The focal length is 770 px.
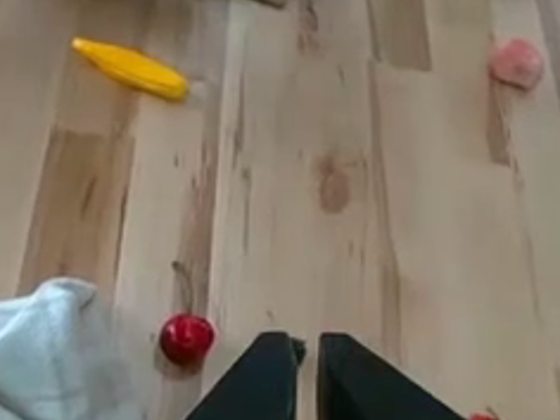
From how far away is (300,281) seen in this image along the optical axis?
1.272 feet

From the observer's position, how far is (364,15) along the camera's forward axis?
504 millimetres

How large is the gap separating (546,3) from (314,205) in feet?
0.875

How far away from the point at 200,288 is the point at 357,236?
0.303 ft

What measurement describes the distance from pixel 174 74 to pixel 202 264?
0.365ft

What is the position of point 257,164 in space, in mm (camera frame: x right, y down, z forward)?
(-13, -24, 418)

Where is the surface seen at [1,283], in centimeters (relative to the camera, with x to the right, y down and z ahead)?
(-12.8, 3.4, 34.5)

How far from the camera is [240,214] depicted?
399 mm

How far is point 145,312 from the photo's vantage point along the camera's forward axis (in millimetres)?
357

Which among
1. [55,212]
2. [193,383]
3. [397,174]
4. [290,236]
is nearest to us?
[193,383]

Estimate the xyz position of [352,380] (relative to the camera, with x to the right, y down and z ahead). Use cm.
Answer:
(0.8, 2.0, 8.8)

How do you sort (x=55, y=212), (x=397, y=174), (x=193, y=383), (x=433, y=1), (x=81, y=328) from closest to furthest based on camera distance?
(x=81, y=328)
(x=193, y=383)
(x=55, y=212)
(x=397, y=174)
(x=433, y=1)

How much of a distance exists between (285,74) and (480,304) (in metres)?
0.173

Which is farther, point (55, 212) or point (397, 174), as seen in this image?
point (397, 174)

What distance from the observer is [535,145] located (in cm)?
48.1

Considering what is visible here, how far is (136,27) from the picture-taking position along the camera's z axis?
0.447 m

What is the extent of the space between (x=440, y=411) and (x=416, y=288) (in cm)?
33.0

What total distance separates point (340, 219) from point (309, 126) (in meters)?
0.061

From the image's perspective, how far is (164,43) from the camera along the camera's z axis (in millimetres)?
446

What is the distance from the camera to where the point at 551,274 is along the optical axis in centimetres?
43.3

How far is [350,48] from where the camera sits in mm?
485

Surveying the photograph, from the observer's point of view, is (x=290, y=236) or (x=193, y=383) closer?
(x=193, y=383)

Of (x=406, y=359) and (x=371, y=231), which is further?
(x=371, y=231)
